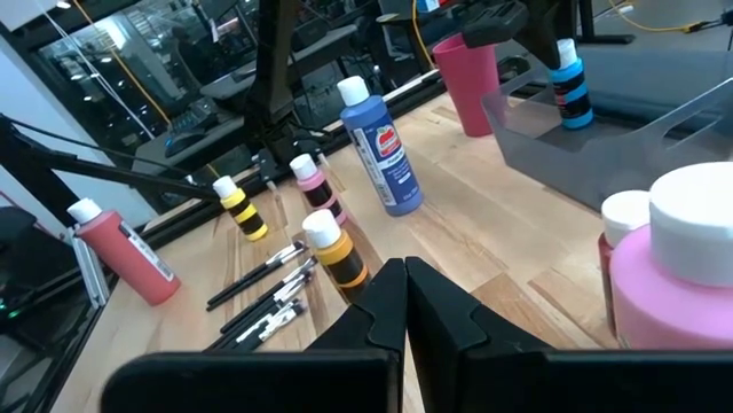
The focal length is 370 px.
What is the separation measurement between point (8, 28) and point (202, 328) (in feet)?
12.856

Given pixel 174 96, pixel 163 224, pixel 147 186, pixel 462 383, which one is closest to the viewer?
pixel 462 383

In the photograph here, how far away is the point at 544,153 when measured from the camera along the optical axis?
1.182ft

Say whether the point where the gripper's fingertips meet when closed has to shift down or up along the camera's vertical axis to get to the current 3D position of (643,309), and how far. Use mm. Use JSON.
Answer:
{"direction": "down", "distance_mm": 19}

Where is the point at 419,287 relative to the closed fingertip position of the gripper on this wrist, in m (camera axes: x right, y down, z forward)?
(0.000, -0.001, -0.026)

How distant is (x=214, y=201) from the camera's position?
2.301 feet

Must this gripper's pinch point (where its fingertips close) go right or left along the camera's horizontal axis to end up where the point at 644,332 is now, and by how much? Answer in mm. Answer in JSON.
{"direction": "right", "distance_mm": 93}

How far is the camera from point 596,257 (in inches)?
11.44

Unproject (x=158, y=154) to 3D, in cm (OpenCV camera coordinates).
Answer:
(-62.5, -15.6, 106.4)

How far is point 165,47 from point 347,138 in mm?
3435

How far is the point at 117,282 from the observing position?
0.638 metres

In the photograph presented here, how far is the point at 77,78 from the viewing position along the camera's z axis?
311.6cm

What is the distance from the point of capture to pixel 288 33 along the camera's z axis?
542 mm

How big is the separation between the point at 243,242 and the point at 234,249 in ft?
0.054

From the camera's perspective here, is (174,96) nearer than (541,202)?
No

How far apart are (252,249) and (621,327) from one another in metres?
0.470

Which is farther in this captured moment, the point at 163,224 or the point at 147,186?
the point at 163,224

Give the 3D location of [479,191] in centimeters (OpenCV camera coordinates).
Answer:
(12.1, -2.0, 42.9)

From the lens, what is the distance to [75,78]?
122.38 inches

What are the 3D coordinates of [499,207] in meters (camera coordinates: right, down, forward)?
(0.131, -0.001, 0.389)

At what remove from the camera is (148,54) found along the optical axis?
3288mm

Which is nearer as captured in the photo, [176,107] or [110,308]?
[110,308]

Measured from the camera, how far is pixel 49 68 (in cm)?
302.4

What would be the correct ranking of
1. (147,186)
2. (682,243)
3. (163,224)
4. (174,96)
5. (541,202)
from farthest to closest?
1. (174,96)
2. (163,224)
3. (147,186)
4. (541,202)
5. (682,243)

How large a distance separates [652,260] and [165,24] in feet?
13.313

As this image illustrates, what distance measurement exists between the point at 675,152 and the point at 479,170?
204mm

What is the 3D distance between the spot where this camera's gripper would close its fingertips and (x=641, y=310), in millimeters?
95
